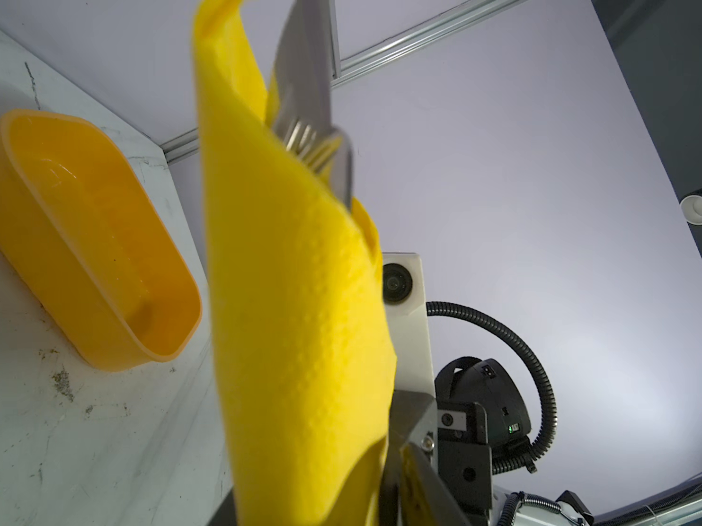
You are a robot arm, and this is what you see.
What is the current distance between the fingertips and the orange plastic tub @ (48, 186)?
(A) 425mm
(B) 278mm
A
